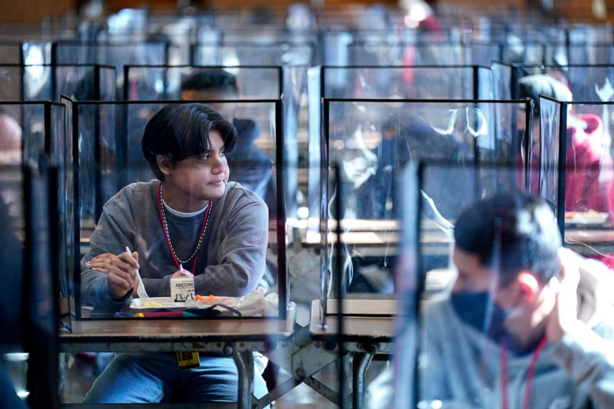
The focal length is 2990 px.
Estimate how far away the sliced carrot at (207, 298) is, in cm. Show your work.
Edges: (194, 298), (219, 298)
Real span ≈ 6.6 cm
Span in the image = 219 − 194 = 25 px
Depth = focal length × real span ÷ span in the image = 2990 × 6.6 ÷ 25 = 789.4 cm
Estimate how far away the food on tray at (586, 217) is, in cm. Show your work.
Edges: (564, 218), (608, 216)
Real span ≈ 11.7 cm
Span in the image = √((608 − 564)² + (218 − 216)²) = 44 px
Depth = focal length × real span ÷ span in the image = 2990 × 11.7 ÷ 44 = 795.1 cm
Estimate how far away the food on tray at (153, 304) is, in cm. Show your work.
Edges: (142, 304), (162, 304)
Real span ≈ 5.2 cm
Span in the image = 162 − 142 = 20 px
Depth = focal length × real span ÷ span in the image = 2990 × 5.2 ÷ 20 = 777.4 cm
